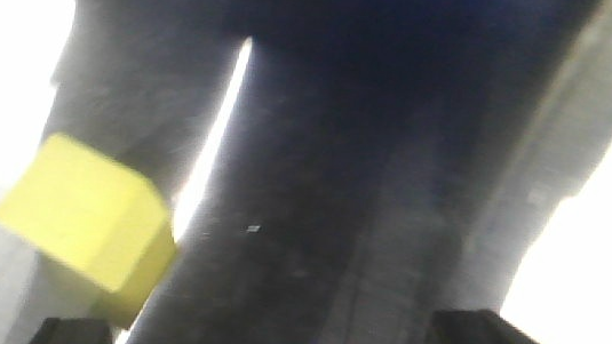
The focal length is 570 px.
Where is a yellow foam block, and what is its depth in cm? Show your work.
Position in the image: (88, 210)
Edge pixels: (25, 173), (161, 273)
Apparent span = sqrt((161 - 25)^2 + (273 - 173)^2) = 169 px
Actual span: about 9.4 cm
Depth = focal length * actual span / apparent span = 570 * 9.4 / 169 = 31.7 cm
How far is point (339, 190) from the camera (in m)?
0.365
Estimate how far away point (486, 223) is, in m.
0.355
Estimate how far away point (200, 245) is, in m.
0.353
